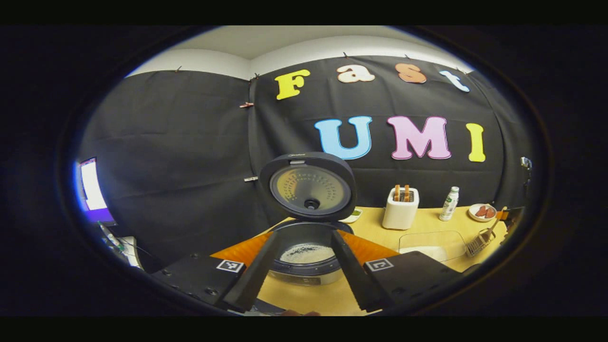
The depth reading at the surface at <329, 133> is 34.5 inches.
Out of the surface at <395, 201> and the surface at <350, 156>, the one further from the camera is the surface at <350, 156>.
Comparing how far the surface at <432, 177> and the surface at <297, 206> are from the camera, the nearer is the surface at <297, 206>.
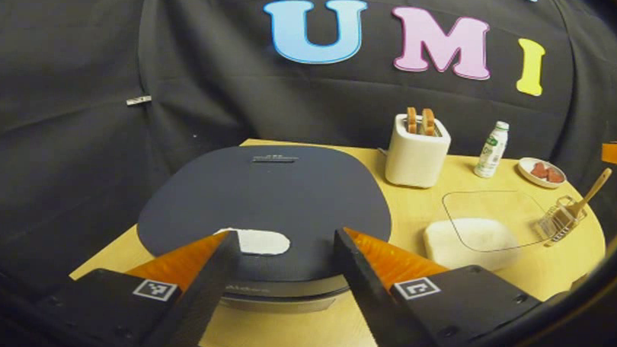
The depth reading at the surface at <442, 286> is 3.2 inches.
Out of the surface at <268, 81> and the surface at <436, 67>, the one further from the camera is the surface at <268, 81>.
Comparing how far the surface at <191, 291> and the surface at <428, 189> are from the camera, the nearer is the surface at <191, 291>.
